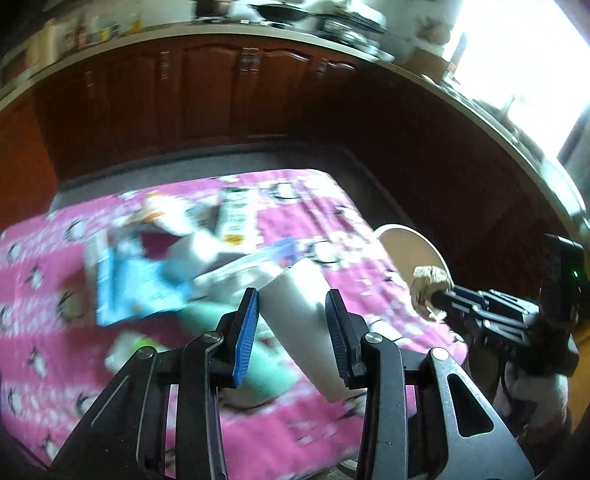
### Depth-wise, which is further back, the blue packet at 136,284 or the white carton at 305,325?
blue packet

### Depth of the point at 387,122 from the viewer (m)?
1.167

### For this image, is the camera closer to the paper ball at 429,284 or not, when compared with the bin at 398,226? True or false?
True.

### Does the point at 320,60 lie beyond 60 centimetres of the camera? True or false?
True.

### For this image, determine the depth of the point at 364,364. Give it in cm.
7.1

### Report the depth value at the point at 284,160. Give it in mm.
1375

